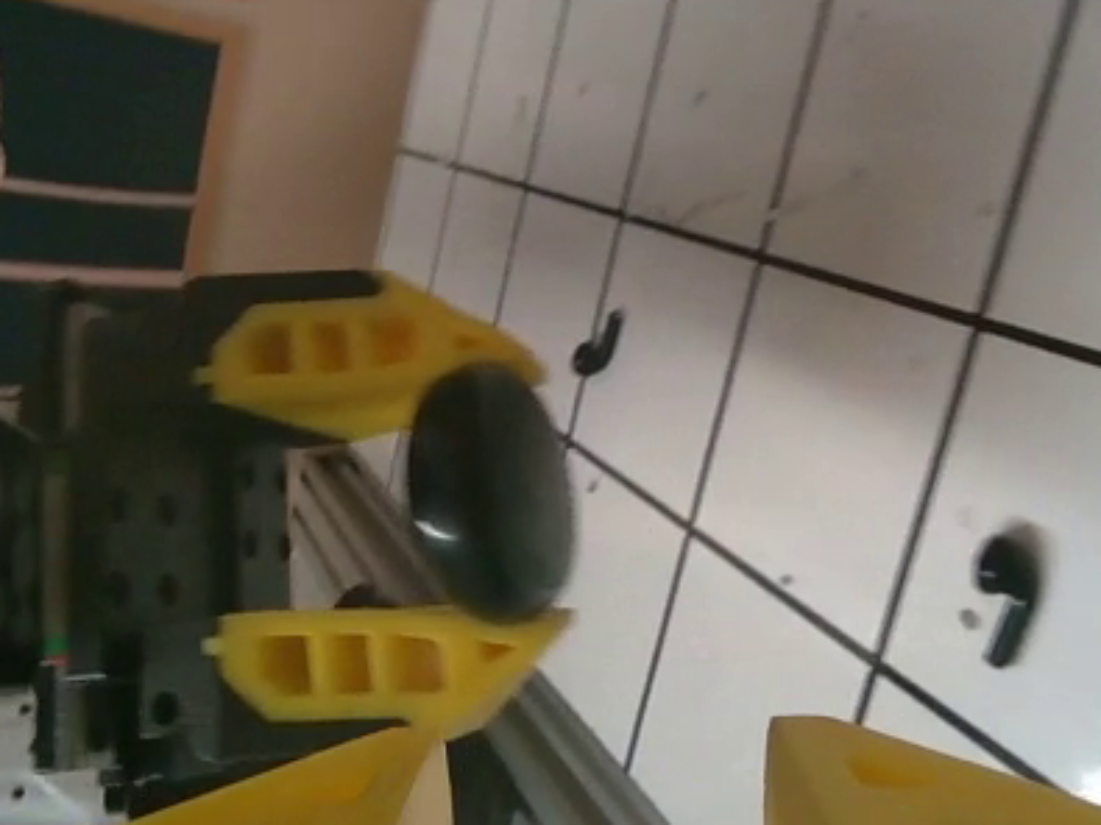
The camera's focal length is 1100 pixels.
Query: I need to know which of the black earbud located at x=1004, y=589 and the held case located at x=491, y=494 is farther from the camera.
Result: black earbud
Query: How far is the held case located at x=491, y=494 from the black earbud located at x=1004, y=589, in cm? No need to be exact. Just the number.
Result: 15
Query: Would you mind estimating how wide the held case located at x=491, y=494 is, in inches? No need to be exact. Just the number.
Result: 1
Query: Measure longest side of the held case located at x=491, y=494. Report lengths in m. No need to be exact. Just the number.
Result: 0.05
